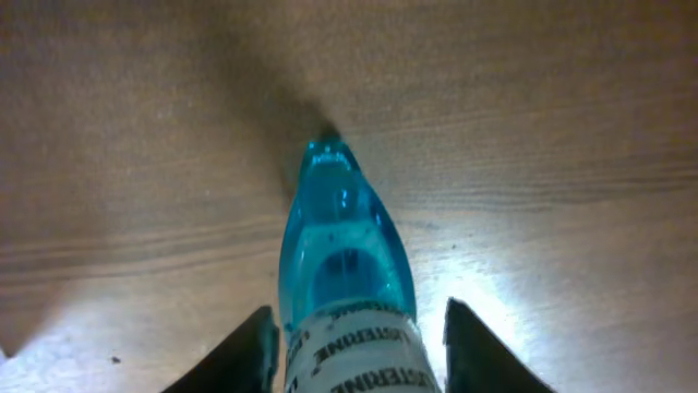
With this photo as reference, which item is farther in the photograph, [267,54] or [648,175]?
[648,175]

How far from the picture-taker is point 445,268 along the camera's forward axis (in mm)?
240

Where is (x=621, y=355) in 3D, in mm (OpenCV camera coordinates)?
(210, 122, 268)

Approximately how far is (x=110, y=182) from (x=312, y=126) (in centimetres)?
12.7

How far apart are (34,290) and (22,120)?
10.9 cm

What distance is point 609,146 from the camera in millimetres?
225

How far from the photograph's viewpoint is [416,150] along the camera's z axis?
21.8 centimetres

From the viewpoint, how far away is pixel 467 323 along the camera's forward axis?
0.262 feet

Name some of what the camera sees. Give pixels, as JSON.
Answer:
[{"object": "blue bottle", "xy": [340, 235]}]

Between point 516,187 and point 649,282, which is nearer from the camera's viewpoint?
point 516,187

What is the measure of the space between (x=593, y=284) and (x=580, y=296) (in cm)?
1.2

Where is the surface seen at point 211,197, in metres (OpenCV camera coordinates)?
(-0.083, 0.001, 0.218)

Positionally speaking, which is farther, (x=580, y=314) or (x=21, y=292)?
(x=580, y=314)

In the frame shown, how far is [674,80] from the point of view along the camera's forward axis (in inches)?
8.51

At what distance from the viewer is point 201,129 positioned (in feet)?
0.681

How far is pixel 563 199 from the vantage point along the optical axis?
232 mm

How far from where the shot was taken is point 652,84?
21.6cm

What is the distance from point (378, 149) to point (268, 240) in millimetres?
91
